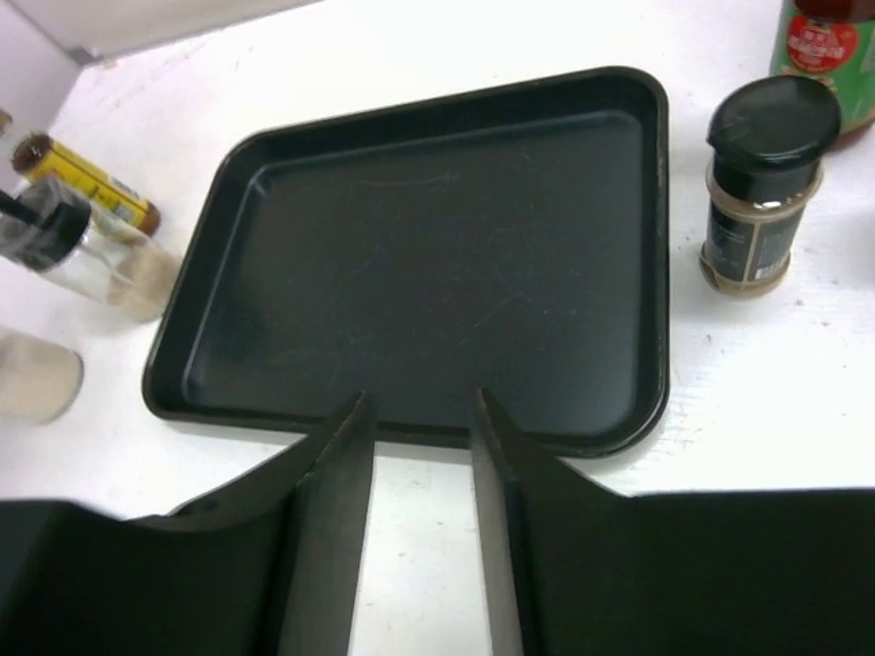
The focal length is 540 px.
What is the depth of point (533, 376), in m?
0.293
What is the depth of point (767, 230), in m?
0.217
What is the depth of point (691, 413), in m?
0.257
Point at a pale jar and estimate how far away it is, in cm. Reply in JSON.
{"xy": [30, 376], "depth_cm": 40.3}
